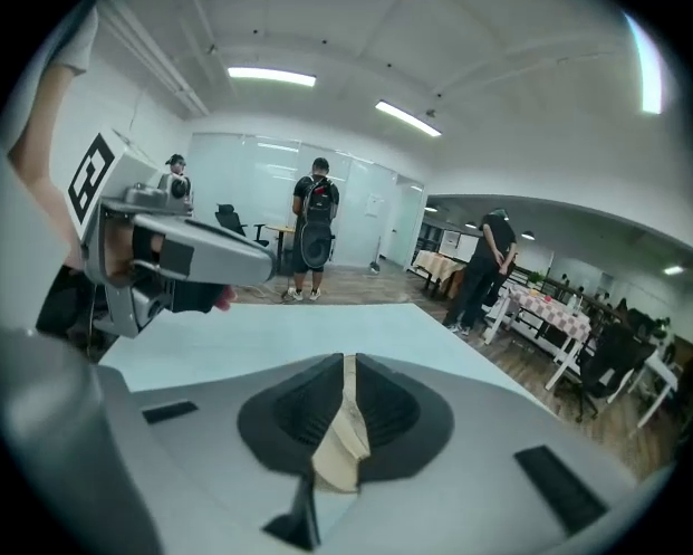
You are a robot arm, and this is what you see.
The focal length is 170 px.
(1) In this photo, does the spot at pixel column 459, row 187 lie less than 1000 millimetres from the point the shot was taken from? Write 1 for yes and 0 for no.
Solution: 0
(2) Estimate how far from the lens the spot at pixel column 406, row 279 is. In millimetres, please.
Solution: 3558 millimetres
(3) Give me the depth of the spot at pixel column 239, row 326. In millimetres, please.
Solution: 322 millimetres
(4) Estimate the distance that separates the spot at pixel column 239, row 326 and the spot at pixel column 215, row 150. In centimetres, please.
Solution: 371.3 centimetres
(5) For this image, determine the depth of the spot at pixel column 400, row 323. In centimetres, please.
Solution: 46.8 centimetres
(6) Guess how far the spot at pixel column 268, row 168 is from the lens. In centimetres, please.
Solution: 259.3 centimetres
